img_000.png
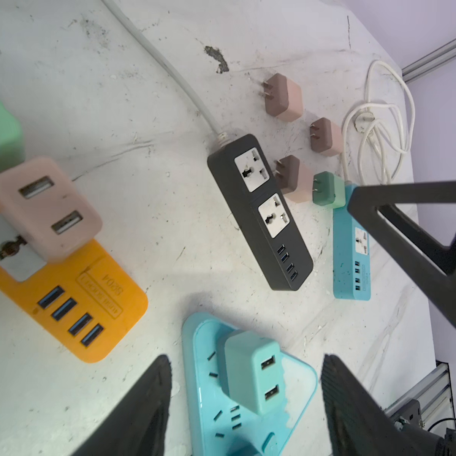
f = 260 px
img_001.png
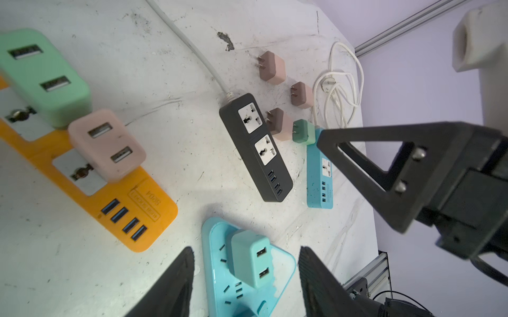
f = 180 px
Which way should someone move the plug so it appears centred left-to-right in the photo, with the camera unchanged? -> right
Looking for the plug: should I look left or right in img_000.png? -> left
